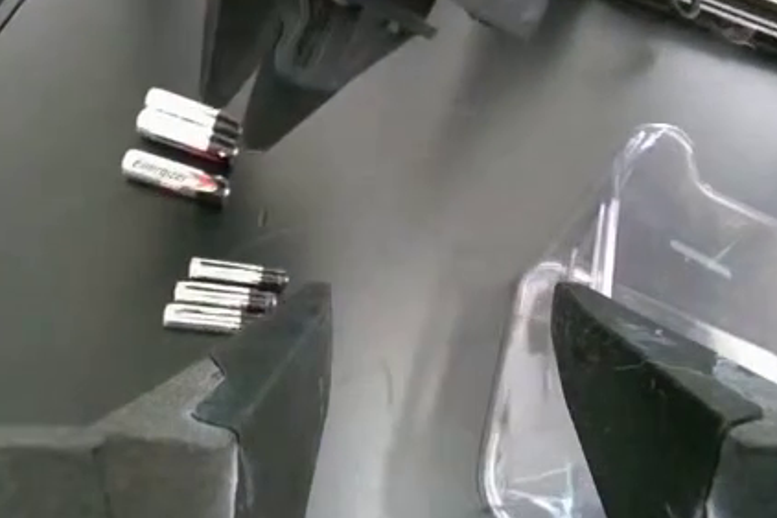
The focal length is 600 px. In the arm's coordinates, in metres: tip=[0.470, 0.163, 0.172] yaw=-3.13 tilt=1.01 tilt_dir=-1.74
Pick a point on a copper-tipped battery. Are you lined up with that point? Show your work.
Copper-tipped battery: at (173, 104)
Where the gripper would land if lowered straight down: (297, 490)
Error right in the image ≈ -0.084 m
Error up in the image ≈ 0.175 m
Image right, in the arm's axes = (cos(yaw), sin(yaw)) = (cos(-3.13), sin(-3.13)) = (-1.000, -0.012)
Image up, in the arm's axes = (-sin(yaw), cos(yaw)) = (0.012, -1.000)
Move = error right × image right + error up × image up = -0.084 × (-1.000, -0.012) + 0.175 × (0.012, -1.000) = (0.086, -0.174) m
Goal = tip + move = (0.470, 0.163) + (0.086, -0.174) = (0.556, -0.011) m
Distance to move = √(0.086² + (-0.174)²) = 0.194 m
Lined up (within 0.02 m)? 0.194 ≥ 0.02, so no
